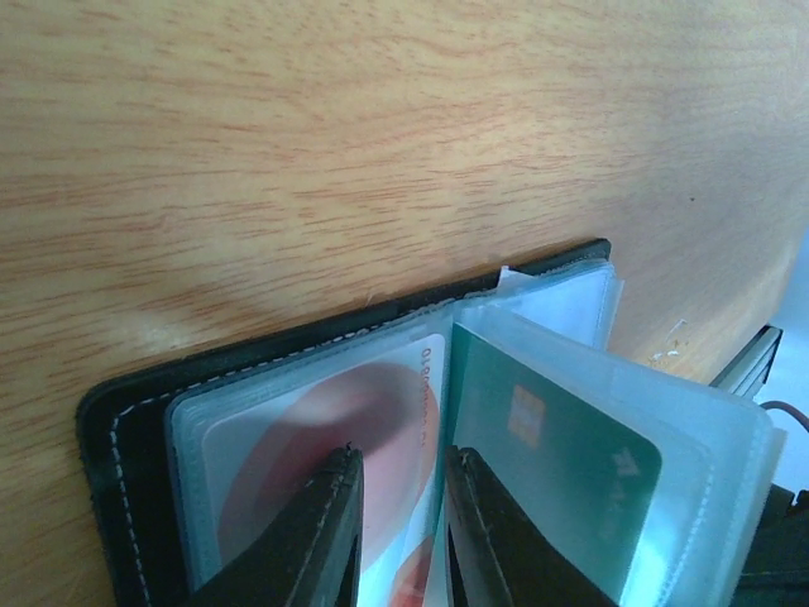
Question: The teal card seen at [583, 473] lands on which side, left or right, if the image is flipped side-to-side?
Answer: left

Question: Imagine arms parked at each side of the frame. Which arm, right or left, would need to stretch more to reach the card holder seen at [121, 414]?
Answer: right

